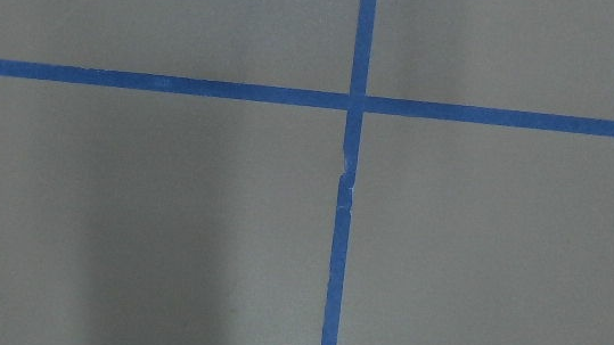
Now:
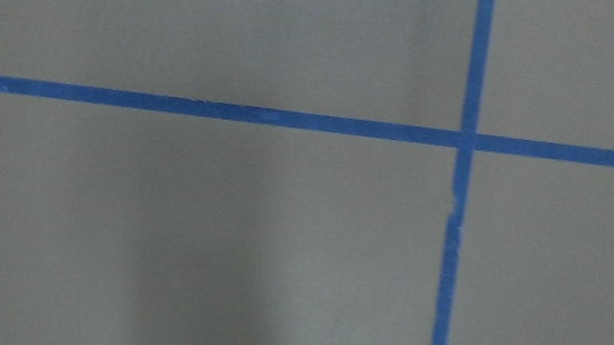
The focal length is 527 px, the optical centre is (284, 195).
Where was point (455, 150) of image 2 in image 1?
[346, 113]
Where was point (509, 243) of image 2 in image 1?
[400, 203]
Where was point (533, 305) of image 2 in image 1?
[424, 264]
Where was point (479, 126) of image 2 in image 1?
[367, 89]
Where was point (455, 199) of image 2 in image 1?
[346, 161]
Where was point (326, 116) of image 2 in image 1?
[219, 79]
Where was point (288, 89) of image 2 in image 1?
[181, 52]
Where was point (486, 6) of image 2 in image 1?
out of view
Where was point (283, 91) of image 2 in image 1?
[176, 54]
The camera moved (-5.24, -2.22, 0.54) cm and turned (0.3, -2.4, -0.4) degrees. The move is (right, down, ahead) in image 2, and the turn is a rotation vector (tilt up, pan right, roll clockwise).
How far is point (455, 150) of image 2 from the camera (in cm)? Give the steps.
Match in image 1: (346, 113)
Lens distortion: small
Without the rotation = (346, 113) rotated by (-0.3, 2.4, 0.4) degrees = (369, 116)
Disparity in x = 369 - 455 = -86 px
Pixels from centre = 369 - 284 = 85 px
Depth = (focal length * move right - pixels from centre * move ahead) / disparity = (527 * (-5.24) - 85 * 0.54) / (-86) = (-2761.48 - 45.9) / (-86) = -2807.38 / (-86) = 32.6 cm
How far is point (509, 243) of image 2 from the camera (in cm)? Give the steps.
Match in image 1: (400, 203)
Lens distortion: small
Without the rotation = (400, 203) rotated by (-0.3, 2.4, 0.4) degrees = (423, 207)
Disparity in x = 423 - 509 = -86 px
Pixels from centre = 423 - 284 = 139 px
Depth = (focal length * move right - pixels from centre * move ahead) / disparity = (527 * (-5.24) - 139 * 0.54) / (-86) = (-2761.48 - 75.06) / (-86) = -2836.54 / (-86) = 33.0 cm
